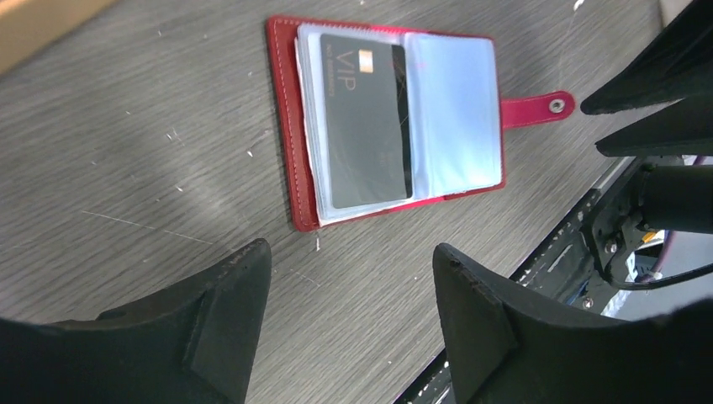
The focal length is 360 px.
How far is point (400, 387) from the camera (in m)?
0.226
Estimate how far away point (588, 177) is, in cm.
32.4
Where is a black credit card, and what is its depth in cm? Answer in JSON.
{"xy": [362, 63], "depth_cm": 18.8}
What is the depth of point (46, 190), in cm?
13.3
